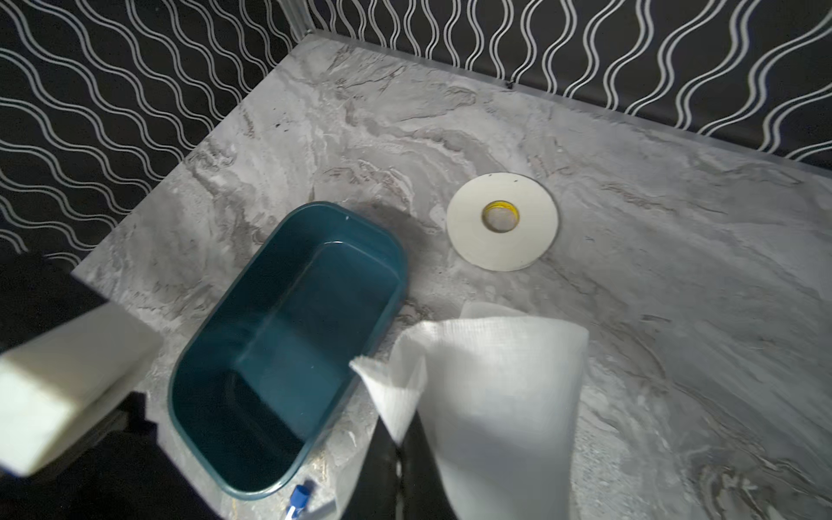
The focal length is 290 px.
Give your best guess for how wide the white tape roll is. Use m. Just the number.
0.123

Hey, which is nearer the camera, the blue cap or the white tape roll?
blue cap

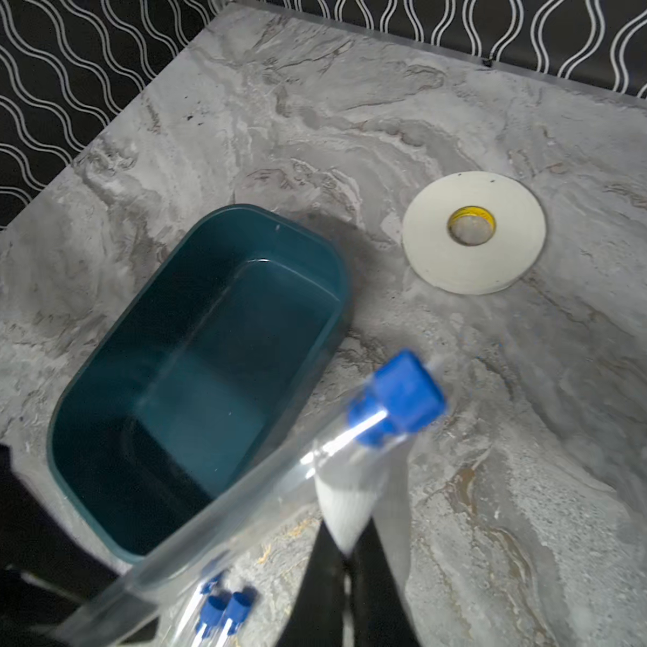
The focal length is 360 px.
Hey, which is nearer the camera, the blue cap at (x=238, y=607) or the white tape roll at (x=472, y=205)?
blue cap

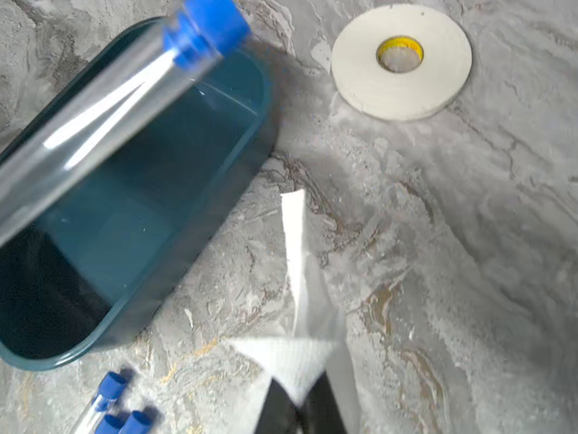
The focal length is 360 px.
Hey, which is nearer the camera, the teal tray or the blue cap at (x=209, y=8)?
blue cap

